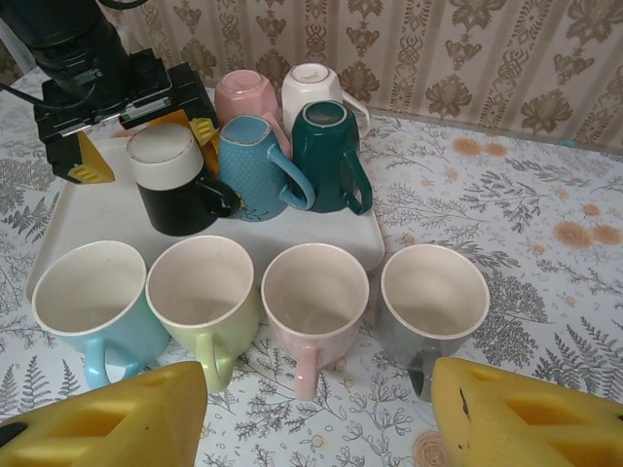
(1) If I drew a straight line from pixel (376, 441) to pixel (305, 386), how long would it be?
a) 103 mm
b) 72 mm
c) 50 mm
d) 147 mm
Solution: a) 103 mm
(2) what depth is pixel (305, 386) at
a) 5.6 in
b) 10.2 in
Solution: b) 10.2 in
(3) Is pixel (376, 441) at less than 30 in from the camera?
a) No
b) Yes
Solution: b) Yes
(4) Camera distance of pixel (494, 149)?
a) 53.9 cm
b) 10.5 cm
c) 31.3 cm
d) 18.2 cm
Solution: a) 53.9 cm
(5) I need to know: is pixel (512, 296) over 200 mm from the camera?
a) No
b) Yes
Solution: b) Yes
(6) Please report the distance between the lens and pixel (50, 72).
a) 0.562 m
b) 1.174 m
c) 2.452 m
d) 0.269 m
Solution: d) 0.269 m
